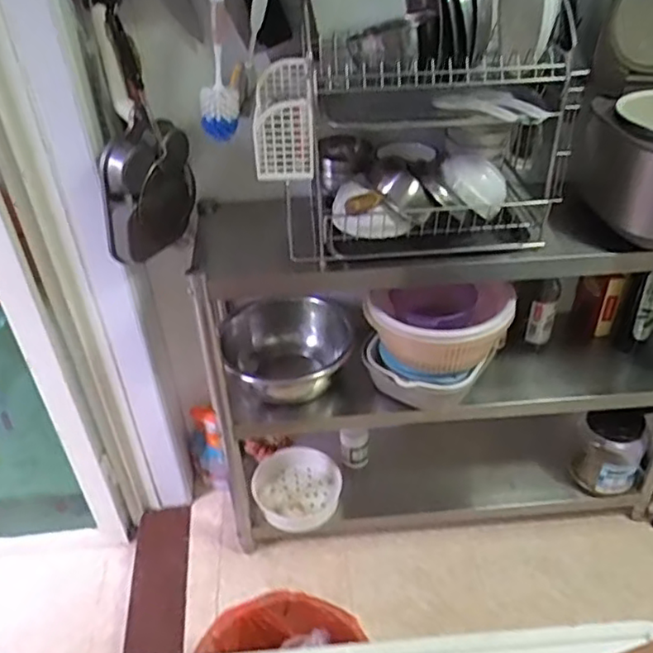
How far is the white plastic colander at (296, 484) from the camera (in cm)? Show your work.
Opposite edges: (250, 487), (342, 487)
Real size ≈ 22.9 cm
Size in pixels = 342 − 250 = 92 px
Focal length ≈ 640 px
Distance = focal length × real size ÷ size in pixels = 640 × 22.9 ÷ 92 = 159.3 cm
